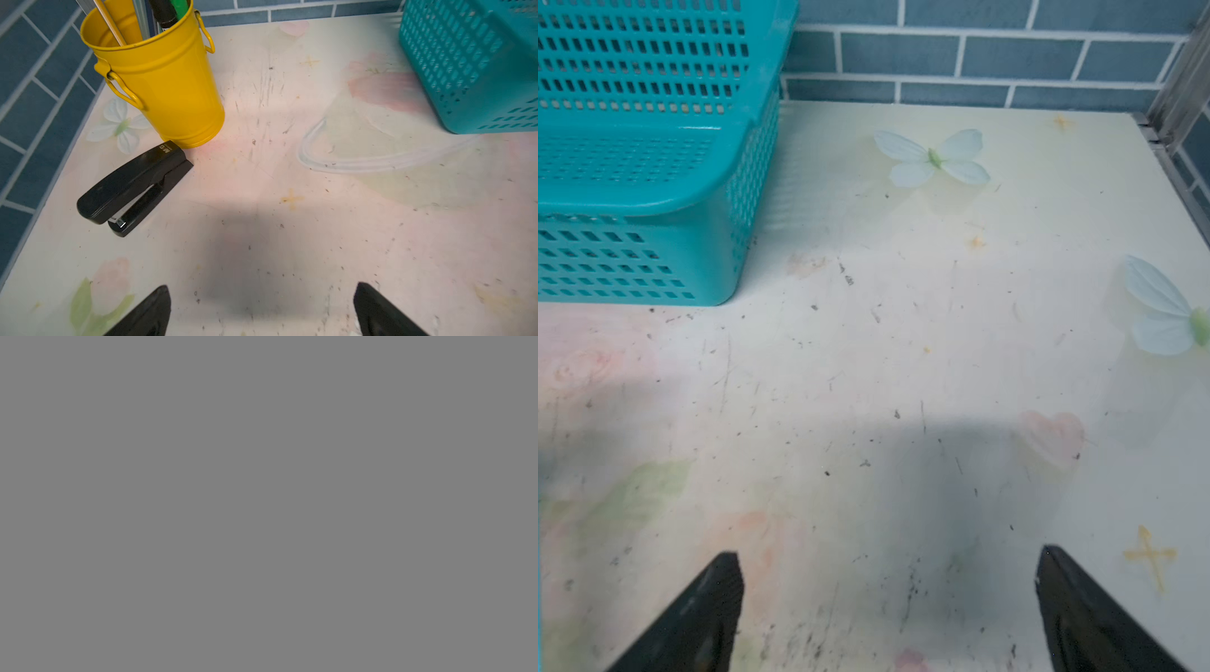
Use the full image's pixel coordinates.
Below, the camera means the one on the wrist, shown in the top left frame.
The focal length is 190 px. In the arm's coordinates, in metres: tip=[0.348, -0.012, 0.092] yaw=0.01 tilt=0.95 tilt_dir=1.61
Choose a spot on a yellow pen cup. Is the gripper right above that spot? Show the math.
Yellow pen cup: at (163, 84)
Spot straight below the gripper: (263, 290)
Error right in the picture ≈ -0.089 m
Error up in the picture ≈ 0.159 m
Picture right, in the arm's axes = (cos(yaw), sin(yaw)) = (cos(0.01), sin(0.01)) = (1.000, 0.010)
Picture up, in the arm's axes = (-sin(yaw), cos(yaw)) = (-0.010, 1.000)
Move = error right * picture right + error up * picture up = -0.089 * (1.000, 0.010) + 0.159 * (-0.010, 1.000) = (-0.091, 0.158) m
Goal = tip + move = (0.348, -0.012) + (-0.091, 0.158) = (0.257, 0.146) m
Length of the move = sqrt((-0.091)^2 + 0.158^2) = 0.182 m
Lined up (within 0.02 m)? 0.182 >= 0.02, so no
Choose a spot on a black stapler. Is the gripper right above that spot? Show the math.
Black stapler: at (134, 186)
Spot straight below the gripper: (263, 290)
Error right in the picture ≈ -0.122 m
Error up in the picture ≈ 0.084 m
Picture right, in the arm's axes = (cos(yaw), sin(yaw)) = (cos(0.01), sin(0.01)) = (1.000, 0.010)
Picture up, in the arm's axes = (-sin(yaw), cos(yaw)) = (-0.010, 1.000)
Move = error right * picture right + error up * picture up = -0.122 * (1.000, 0.010) + 0.084 * (-0.010, 1.000) = (-0.123, 0.083) m
Goal = tip + move = (0.348, -0.012) + (-0.123, 0.083) = (0.225, 0.071) m
Length of the move = sqrt((-0.123)^2 + 0.083^2) = 0.148 m
Lined up (within 0.02 m)? 0.148 >= 0.02, so no
